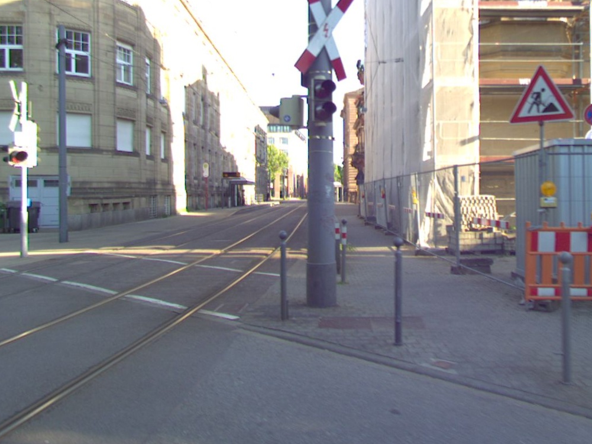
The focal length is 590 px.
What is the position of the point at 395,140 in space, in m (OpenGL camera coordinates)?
(3.70, 2.91, -21.30)

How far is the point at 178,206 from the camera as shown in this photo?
44.5 meters

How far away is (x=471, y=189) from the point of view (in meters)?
15.0

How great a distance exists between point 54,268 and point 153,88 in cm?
2635

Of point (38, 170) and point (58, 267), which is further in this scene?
point (38, 170)

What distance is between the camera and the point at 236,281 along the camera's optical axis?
10893 mm

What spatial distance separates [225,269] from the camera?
12.6 meters

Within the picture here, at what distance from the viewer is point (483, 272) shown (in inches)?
421

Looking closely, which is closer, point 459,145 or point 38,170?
point 459,145

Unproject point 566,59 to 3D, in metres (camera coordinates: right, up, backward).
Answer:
(7.71, 4.49, -15.93)

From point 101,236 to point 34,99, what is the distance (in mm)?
9638

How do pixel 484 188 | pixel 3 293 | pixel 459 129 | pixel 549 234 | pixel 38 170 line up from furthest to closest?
pixel 38 170 > pixel 459 129 > pixel 484 188 > pixel 3 293 > pixel 549 234

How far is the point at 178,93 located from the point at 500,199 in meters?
32.7

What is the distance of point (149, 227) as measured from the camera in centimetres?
3227

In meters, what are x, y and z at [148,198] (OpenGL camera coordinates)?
(-8.74, 1.44, -36.28)

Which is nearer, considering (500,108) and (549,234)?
(549,234)

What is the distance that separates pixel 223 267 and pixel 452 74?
915cm

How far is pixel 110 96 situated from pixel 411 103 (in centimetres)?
2006

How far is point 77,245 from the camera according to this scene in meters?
21.3

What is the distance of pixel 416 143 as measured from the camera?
1737 cm

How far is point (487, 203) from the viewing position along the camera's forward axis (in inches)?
555

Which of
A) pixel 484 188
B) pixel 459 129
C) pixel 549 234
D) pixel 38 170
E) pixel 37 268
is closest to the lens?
pixel 549 234

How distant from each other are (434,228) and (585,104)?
20.0ft
